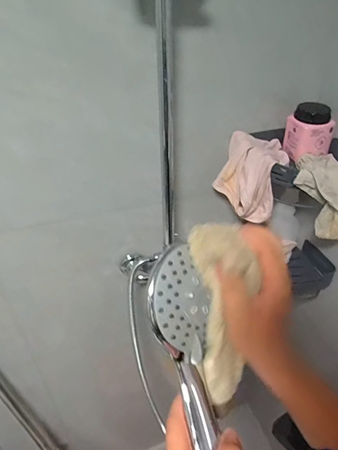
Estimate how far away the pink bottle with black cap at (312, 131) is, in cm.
75.1
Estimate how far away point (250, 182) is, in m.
0.68
